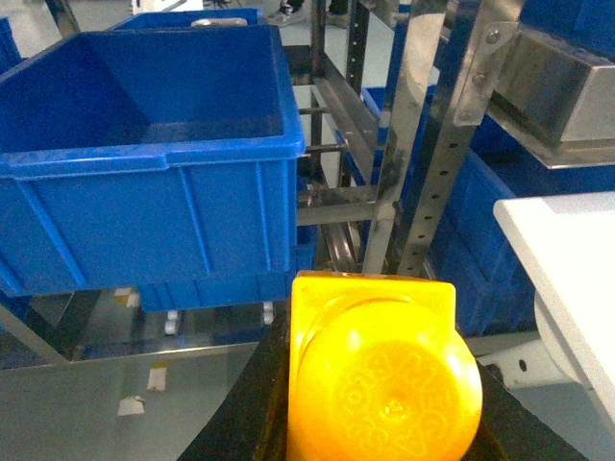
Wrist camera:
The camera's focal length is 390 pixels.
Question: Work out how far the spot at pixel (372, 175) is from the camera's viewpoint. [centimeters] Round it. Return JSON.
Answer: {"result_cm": 62}

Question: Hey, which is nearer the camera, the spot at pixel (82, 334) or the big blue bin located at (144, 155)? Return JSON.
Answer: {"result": "big blue bin located at (144, 155)"}

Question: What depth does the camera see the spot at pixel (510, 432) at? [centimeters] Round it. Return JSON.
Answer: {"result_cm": 6}

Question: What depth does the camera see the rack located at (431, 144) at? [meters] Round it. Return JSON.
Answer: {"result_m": 0.56}

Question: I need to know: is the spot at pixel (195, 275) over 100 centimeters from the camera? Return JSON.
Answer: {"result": false}

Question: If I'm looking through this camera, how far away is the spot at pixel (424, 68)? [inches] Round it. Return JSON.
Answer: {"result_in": 17}

